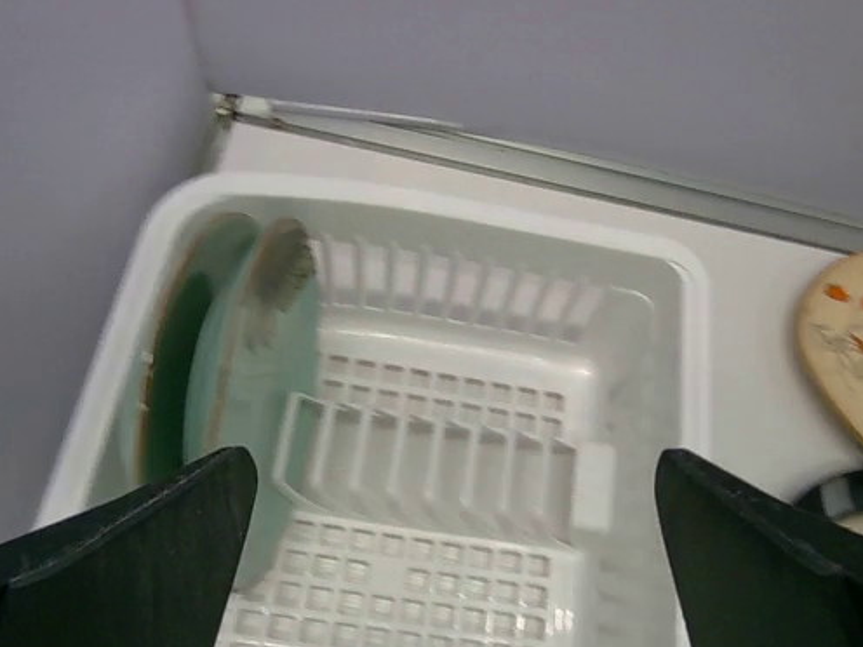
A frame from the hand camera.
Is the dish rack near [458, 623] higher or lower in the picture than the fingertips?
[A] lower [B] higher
A
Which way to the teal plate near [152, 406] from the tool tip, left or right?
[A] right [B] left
B
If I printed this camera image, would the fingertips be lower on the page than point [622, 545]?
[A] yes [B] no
B
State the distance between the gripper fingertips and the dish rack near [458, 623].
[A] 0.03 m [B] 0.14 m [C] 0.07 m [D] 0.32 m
D
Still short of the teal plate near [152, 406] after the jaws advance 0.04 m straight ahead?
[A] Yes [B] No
A
